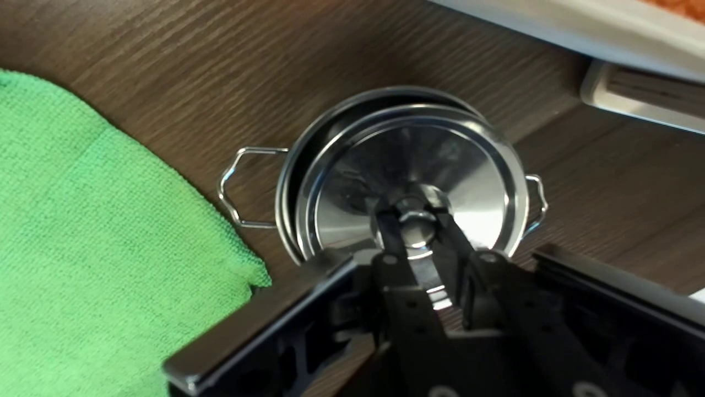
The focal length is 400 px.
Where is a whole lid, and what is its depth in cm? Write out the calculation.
Location: (427, 145)
Endpoints: (303, 181), (524, 178)
Size in pixels = √((524 − 303)² + (181 − 178)²) = 221 px
Actual size ≈ 9.5 cm
Depth = focal length × actual size / size in pixels = 400 × 9.5 / 221 = 17.2 cm
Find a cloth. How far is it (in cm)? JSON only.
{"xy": [130, 268], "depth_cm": 20.3}
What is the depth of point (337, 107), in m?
0.168
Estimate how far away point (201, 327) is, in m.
0.223
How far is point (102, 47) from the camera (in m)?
0.161
